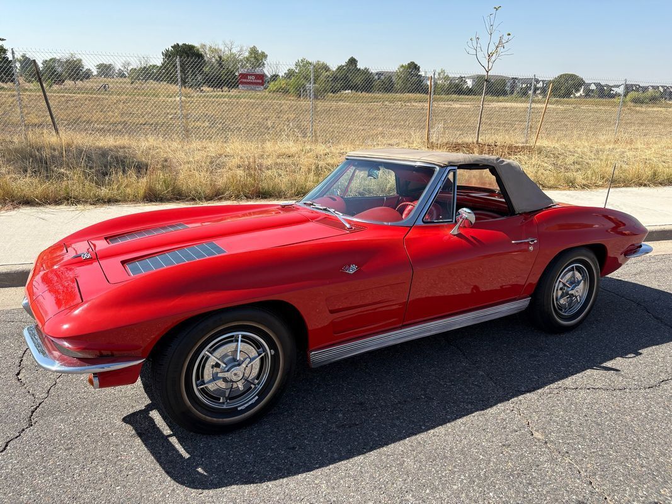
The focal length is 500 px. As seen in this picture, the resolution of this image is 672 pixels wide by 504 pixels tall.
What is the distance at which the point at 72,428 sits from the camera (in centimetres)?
261

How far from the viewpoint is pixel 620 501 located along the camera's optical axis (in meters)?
2.16

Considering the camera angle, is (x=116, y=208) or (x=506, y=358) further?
(x=116, y=208)

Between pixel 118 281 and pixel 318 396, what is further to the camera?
pixel 318 396

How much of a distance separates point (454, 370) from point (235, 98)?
15.4 m

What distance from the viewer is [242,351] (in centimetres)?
251

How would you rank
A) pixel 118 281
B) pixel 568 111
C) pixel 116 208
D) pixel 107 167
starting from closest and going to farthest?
pixel 118 281
pixel 116 208
pixel 107 167
pixel 568 111

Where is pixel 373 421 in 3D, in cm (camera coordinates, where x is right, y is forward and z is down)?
(21, 270, 92)

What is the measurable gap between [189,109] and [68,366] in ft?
58.3

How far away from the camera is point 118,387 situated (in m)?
3.01

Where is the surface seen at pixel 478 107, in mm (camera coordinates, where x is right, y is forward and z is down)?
(8693, 30172, -8789)

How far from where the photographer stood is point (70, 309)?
227 cm

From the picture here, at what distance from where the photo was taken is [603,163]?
10.6 m

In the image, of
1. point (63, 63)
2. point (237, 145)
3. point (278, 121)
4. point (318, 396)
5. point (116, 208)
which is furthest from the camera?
point (278, 121)

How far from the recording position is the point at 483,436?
102 inches

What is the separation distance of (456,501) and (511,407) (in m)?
0.87

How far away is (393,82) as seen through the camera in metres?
16.0

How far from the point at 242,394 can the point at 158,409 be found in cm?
55

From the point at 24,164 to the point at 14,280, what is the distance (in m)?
3.96

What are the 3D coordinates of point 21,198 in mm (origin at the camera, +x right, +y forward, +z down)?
(-4458, 7039, -764)

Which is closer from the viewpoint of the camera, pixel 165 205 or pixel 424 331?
pixel 424 331

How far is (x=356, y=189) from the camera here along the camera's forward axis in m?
3.74

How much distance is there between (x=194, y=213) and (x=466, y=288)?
2.01 metres
